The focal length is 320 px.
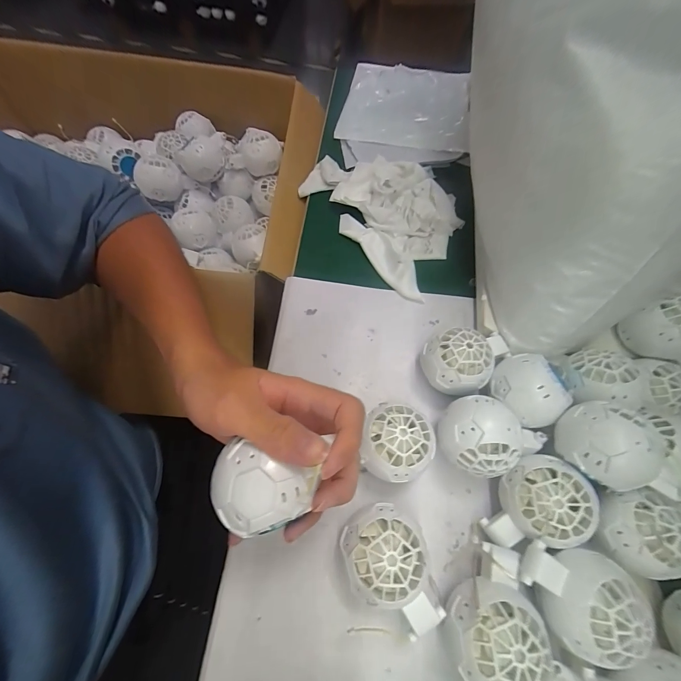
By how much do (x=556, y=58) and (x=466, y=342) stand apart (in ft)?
0.664

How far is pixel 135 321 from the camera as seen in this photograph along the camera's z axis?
36.7cm

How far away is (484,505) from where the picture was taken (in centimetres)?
27.8

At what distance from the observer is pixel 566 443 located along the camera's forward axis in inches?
9.70

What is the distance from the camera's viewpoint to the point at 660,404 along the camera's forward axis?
0.279m

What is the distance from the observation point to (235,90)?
0.521 meters

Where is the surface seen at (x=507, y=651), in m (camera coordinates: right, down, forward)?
(0.099, 0.184, 0.191)

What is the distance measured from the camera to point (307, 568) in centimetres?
25.4

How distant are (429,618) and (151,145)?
26.47 inches

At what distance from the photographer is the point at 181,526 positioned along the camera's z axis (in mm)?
409

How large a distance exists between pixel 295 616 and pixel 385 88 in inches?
26.55

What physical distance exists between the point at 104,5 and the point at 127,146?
7.632ft

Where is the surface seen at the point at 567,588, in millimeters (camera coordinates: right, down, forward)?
(150, 164, 214)

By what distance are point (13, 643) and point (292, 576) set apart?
196 millimetres

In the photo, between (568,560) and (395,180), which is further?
(395,180)

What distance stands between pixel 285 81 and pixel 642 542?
671mm

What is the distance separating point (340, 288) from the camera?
36.6cm

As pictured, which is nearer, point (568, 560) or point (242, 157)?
point (568, 560)

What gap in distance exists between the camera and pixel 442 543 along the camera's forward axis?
0.264m

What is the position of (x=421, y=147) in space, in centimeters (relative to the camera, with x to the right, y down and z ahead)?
(11.4, -27.3, 45.7)

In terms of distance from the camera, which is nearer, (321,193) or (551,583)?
(551,583)

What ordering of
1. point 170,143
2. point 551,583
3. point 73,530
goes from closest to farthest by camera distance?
1. point 551,583
2. point 73,530
3. point 170,143

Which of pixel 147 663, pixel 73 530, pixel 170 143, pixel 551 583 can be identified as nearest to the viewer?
pixel 551 583
